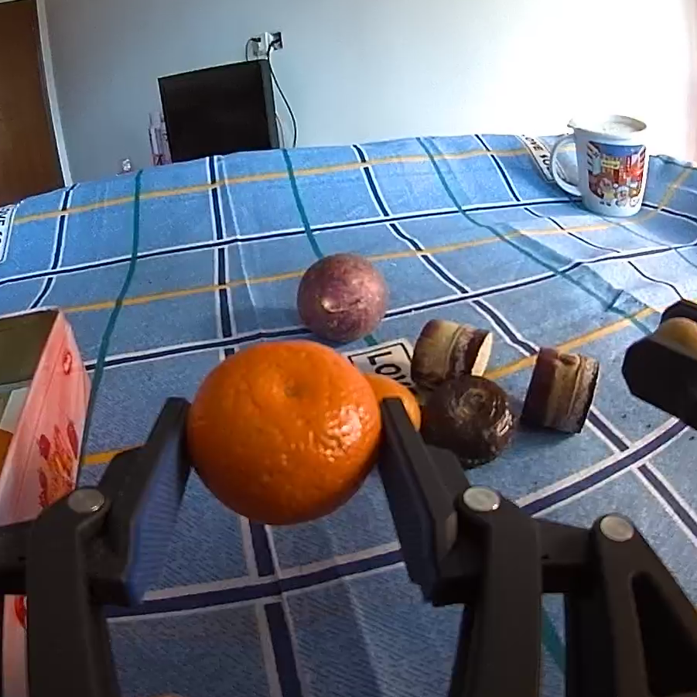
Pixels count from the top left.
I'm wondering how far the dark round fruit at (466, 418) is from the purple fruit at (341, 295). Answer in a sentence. My estimate is 3.7 in.
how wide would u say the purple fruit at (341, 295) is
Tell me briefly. Just about 1.9 in.
